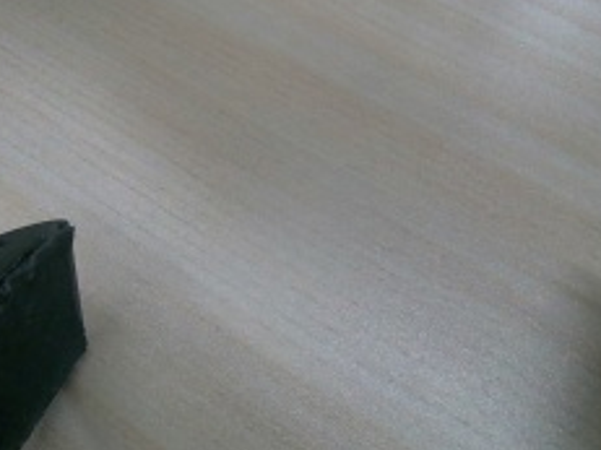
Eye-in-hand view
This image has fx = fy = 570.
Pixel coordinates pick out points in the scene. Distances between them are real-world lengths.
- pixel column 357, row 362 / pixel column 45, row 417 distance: 2 inches.
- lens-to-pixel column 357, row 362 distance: 4 inches.
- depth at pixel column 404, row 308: 4 inches.
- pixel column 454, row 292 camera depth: 4 inches.
